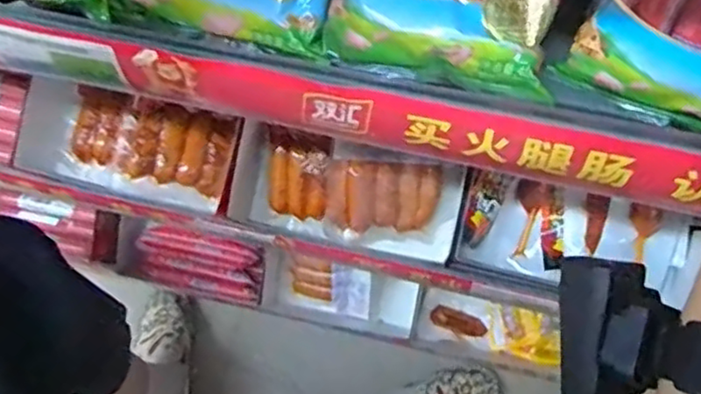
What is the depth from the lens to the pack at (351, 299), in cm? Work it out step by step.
Edges: (266, 278), (415, 314)
Real size parallel to the image plane: about 19.6 cm
Size in pixels = sqrt((415 - 266)^2 + (314 - 278)^2) = 153 px
Focal length: about 670 px
Distance = focal length * real size / size in pixels = 670 * 19.6 / 153 = 85.8 cm
